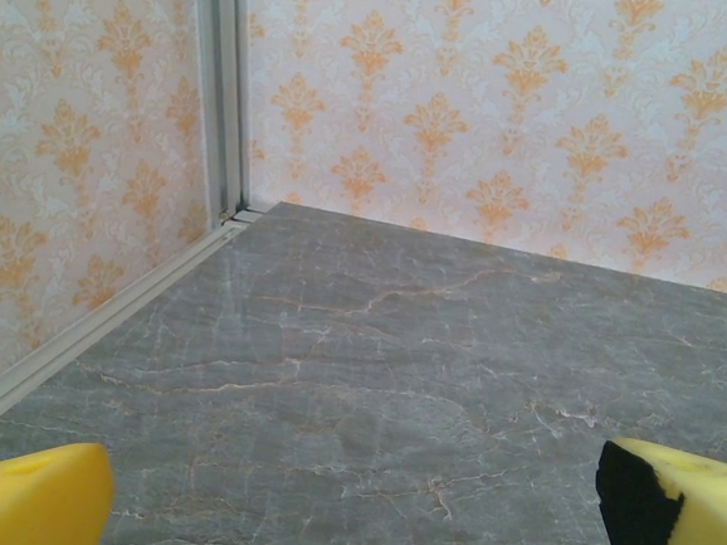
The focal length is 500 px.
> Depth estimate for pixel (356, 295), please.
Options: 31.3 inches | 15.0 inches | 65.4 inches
15.0 inches
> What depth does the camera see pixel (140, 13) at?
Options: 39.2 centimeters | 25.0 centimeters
39.2 centimeters
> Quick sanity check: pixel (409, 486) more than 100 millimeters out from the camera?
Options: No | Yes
Yes
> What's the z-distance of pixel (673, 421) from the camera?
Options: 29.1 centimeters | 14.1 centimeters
29.1 centimeters
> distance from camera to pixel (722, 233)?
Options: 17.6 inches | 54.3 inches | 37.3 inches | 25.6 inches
17.6 inches
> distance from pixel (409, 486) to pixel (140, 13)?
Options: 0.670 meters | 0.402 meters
0.402 meters
